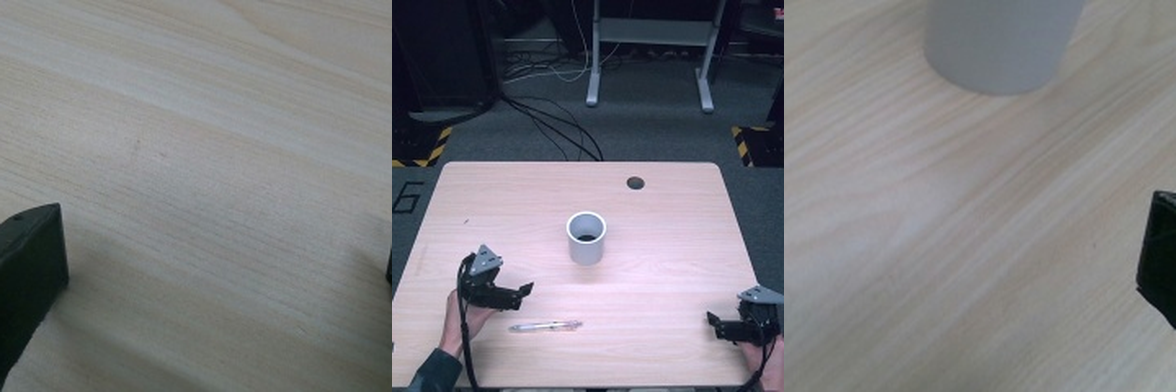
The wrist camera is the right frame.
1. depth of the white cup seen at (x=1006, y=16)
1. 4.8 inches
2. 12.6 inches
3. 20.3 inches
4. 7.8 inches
4.
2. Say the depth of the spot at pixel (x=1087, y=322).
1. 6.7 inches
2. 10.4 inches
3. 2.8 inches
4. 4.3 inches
1.
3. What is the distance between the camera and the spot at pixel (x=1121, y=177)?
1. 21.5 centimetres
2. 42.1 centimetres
1.
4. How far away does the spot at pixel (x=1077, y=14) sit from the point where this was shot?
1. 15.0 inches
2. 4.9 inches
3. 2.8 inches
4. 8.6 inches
4.
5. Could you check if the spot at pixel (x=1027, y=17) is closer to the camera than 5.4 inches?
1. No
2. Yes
1.
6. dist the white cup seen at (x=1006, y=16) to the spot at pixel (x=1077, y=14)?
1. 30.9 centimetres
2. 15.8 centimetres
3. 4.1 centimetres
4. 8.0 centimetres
3.
